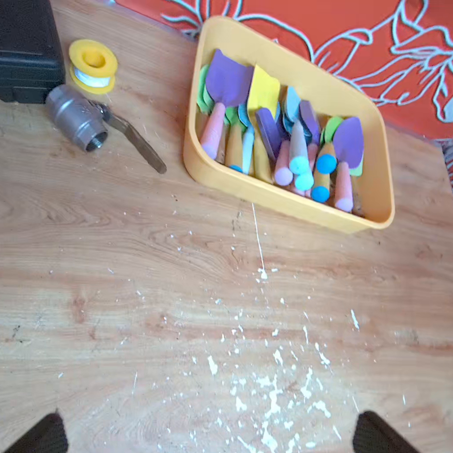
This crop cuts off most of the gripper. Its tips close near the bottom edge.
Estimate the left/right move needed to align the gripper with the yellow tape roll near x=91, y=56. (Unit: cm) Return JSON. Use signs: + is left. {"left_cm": 15.1}
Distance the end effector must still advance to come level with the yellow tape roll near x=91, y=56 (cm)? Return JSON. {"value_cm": 39.6}
